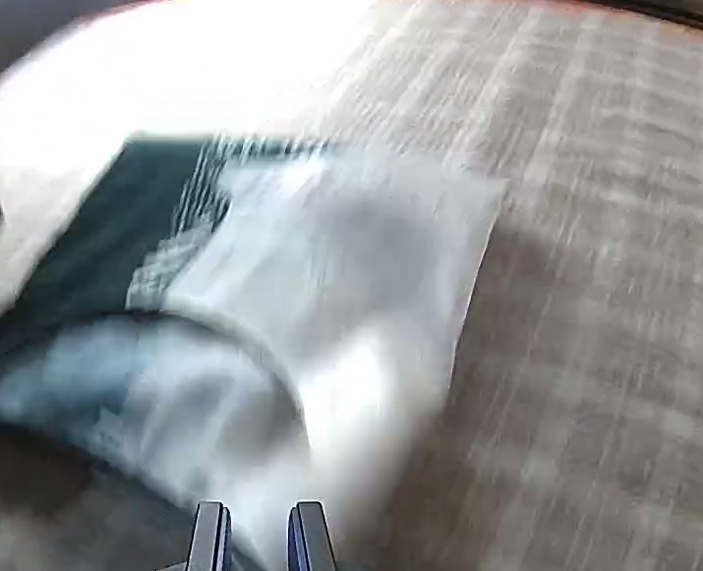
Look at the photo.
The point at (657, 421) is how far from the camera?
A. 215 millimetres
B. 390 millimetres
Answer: A
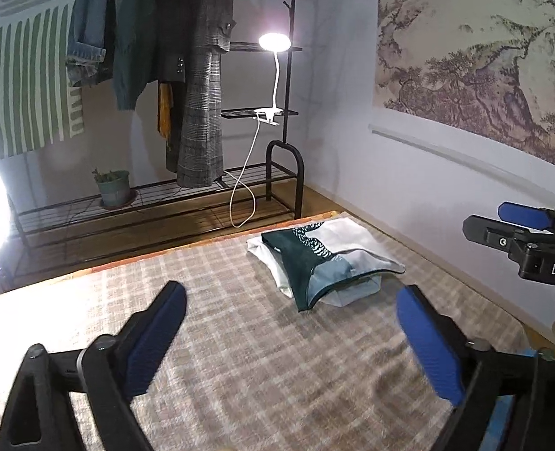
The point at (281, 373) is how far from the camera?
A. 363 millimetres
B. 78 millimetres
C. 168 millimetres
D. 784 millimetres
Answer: A
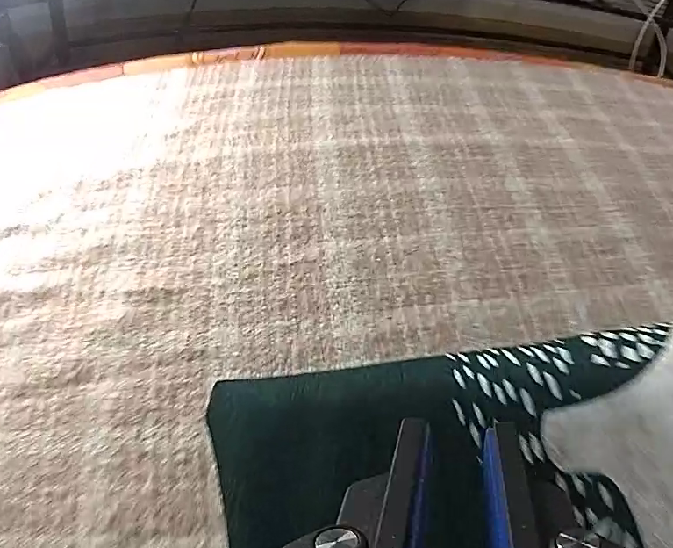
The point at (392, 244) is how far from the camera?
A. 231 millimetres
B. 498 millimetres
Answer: A
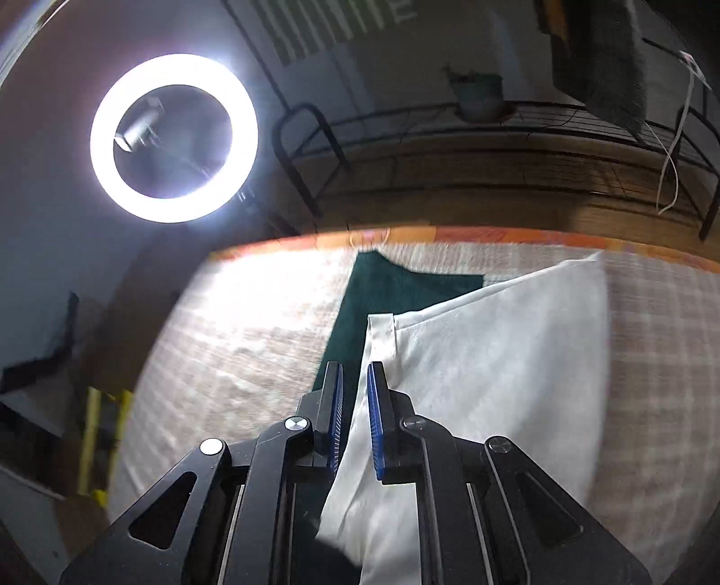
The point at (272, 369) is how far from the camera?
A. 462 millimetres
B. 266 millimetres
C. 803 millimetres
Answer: B
